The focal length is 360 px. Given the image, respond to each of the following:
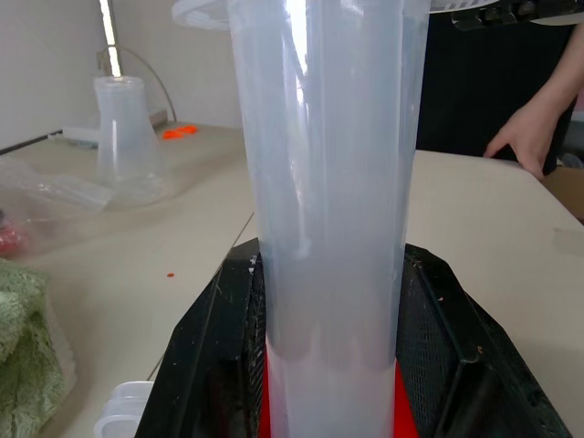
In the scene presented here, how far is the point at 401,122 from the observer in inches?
2.67

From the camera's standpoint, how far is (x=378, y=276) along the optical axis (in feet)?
0.246

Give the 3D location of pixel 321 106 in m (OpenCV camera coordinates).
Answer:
(0.006, -0.020, 0.064)

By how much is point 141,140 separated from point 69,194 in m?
0.099

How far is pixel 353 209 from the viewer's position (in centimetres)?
6.9

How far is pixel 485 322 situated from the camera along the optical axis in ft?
0.211

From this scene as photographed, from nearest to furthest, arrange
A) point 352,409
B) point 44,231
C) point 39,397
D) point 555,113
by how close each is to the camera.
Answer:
point 352,409 → point 39,397 → point 44,231 → point 555,113

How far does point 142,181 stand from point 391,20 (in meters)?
0.422

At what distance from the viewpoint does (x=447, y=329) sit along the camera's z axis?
0.063 m

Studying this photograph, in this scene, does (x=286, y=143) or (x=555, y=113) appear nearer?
(x=286, y=143)

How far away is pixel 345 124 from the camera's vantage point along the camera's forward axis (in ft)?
0.211

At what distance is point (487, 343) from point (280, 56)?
2.41 inches

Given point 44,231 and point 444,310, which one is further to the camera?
point 44,231

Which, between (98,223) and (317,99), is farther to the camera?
(98,223)

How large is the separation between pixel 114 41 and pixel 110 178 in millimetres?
470

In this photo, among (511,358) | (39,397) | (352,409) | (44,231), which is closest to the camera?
(511,358)

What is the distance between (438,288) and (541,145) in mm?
652

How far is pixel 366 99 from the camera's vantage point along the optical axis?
0.064m

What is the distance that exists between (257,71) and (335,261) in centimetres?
3.9

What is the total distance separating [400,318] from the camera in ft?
0.276

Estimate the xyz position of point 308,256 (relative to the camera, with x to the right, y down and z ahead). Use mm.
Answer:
(4, 7, 73)

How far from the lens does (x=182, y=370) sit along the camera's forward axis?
0.058 meters

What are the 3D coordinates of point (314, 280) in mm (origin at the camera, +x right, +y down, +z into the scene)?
(5, 12, 74)
